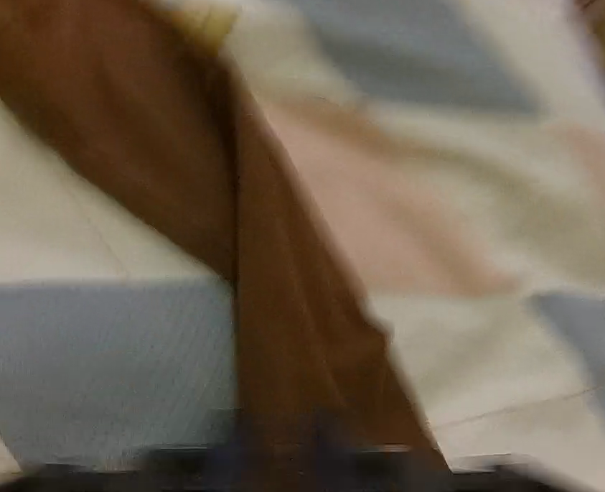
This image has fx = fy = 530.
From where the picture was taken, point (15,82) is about 0.189m away.
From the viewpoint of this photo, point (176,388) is 0.162m away.
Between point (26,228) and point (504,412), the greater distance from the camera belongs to point (504,412).
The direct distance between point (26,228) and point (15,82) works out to 0.069m.
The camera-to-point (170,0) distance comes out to 0.258m.
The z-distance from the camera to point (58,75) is 0.195m.
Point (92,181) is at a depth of 0.185m.
